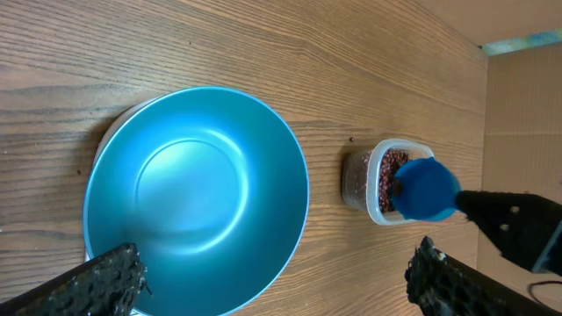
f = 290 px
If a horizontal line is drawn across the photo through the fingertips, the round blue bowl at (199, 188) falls above it.
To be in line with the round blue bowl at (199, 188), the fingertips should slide 75 millimetres to the left.
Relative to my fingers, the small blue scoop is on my right.
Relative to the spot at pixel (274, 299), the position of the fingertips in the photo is higher.
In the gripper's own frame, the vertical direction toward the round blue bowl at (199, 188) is down.
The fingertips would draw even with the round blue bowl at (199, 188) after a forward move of 154 millimetres.
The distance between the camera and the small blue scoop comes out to 377 millimetres.
